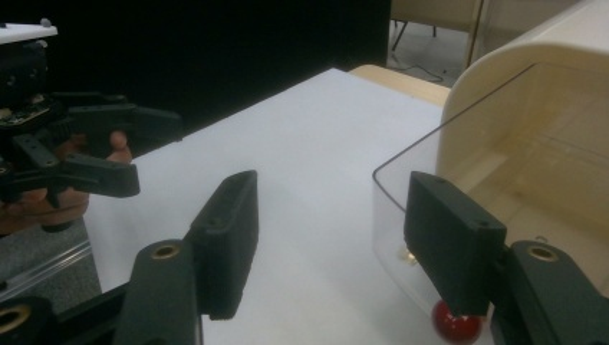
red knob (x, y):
(456, 325)
